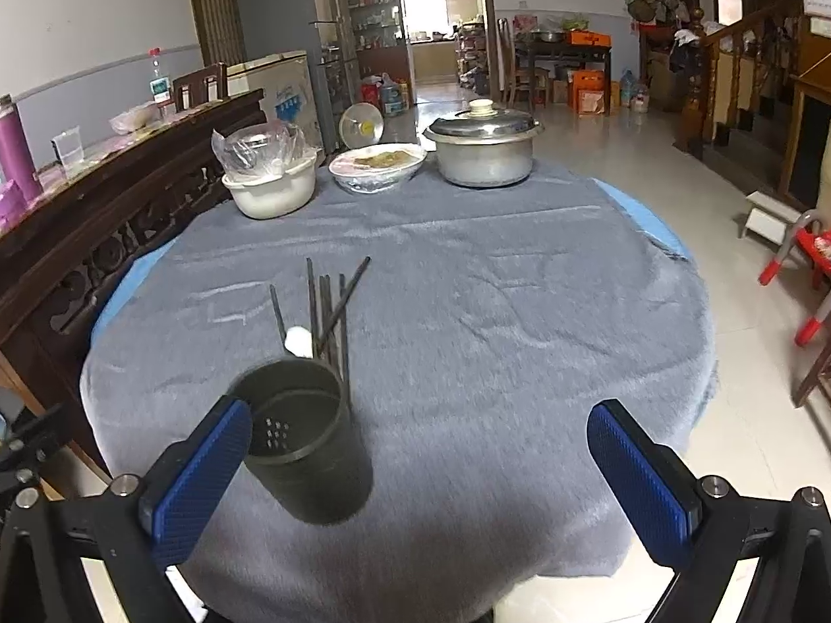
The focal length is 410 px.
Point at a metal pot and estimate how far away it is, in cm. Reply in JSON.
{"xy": [484, 147], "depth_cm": 63.7}
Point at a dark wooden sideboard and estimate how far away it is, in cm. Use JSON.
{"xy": [70, 245], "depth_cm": 44.6}
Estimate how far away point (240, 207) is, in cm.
69.6
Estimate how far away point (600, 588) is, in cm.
57.6
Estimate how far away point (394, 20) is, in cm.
405.4
